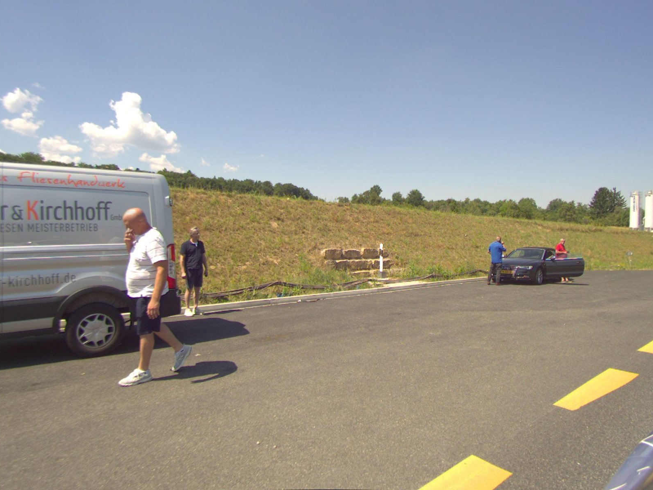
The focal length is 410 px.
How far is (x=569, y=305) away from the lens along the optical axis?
9.75m

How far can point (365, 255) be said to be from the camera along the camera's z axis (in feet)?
55.2

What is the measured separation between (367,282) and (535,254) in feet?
27.4

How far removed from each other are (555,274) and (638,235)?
39.5 m

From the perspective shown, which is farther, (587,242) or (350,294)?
(587,242)

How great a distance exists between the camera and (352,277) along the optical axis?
14.5 metres

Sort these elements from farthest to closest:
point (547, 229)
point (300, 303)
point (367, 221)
point (547, 229) > point (367, 221) > point (300, 303)

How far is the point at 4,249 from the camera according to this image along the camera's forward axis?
4.89m

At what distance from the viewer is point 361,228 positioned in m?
18.4

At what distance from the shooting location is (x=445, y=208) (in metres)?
24.5

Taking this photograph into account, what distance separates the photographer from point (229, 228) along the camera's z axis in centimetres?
1393

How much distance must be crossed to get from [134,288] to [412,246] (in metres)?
15.7

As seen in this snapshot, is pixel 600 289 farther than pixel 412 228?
No

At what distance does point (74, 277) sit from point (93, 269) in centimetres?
24

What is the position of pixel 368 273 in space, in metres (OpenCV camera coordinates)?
(1.69, 1.08, 16.20)

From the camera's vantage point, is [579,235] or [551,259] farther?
[579,235]

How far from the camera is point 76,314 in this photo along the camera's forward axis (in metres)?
5.32

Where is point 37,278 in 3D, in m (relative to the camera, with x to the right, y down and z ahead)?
(-3.59, 0.40, 5.06)

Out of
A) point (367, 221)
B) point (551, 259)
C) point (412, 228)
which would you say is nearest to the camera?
point (551, 259)

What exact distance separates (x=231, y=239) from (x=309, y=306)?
487cm

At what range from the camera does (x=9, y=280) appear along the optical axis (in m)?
4.91

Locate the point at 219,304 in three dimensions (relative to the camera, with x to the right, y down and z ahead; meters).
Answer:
(-2.49, 1.32, 9.47)

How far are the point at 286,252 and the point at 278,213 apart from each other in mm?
2495
